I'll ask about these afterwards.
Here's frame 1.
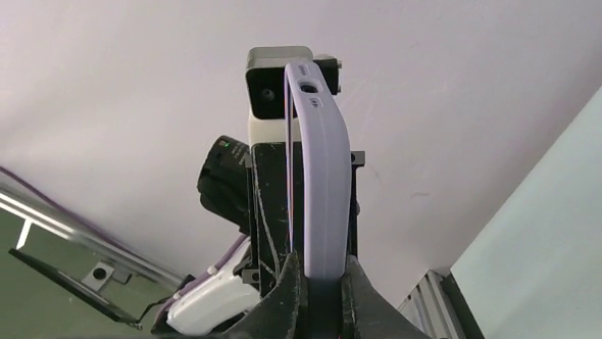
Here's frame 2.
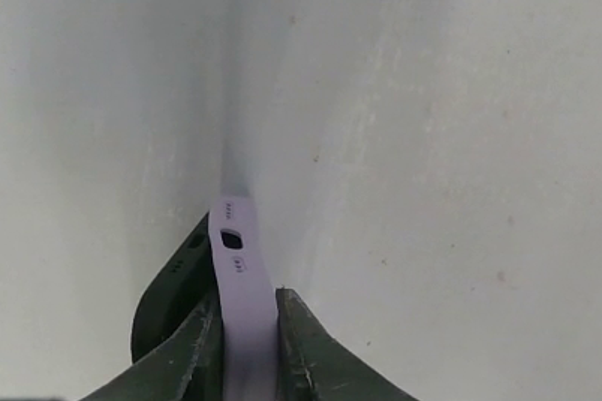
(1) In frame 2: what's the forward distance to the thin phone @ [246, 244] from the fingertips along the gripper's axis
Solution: 0.015 m.
